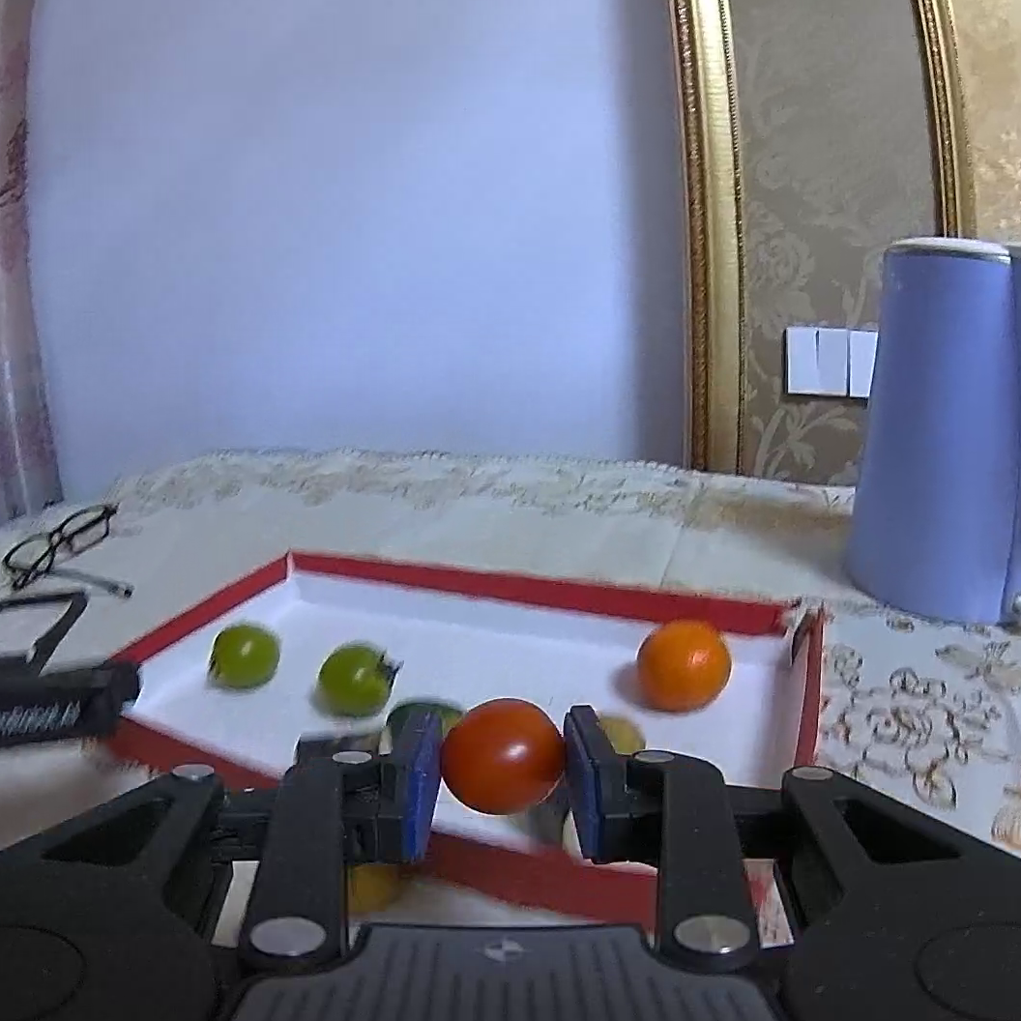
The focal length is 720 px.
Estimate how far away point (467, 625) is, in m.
0.409
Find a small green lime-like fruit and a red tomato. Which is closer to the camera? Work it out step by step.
Small green lime-like fruit: pixel (244, 658), depth ≈ 34.5 cm
Red tomato: pixel (501, 759), depth ≈ 12.1 cm
Compare the depths: 12.1 < 34.5
Closer: red tomato
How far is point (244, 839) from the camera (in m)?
0.086
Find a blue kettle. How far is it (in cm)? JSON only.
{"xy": [963, 502], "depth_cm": 36.2}
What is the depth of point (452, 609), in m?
0.412
